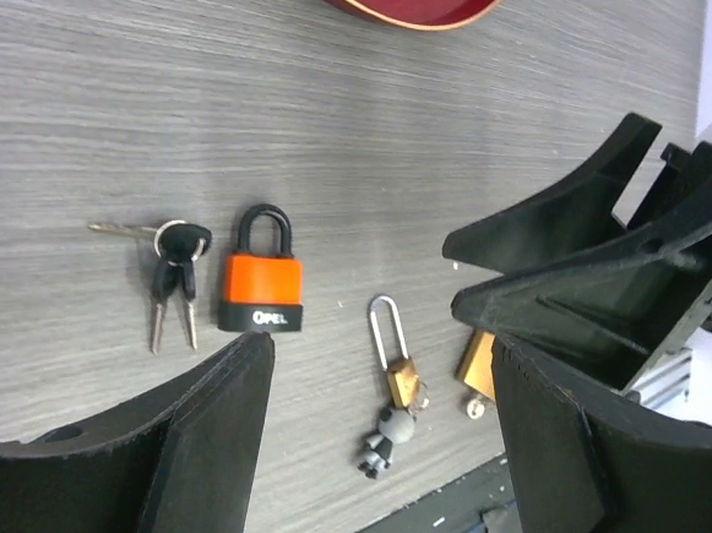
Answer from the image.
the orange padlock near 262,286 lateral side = Left.
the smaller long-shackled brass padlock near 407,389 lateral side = Right.
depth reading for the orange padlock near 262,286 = 10.3 inches.
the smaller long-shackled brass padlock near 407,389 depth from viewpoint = 13.7 inches.
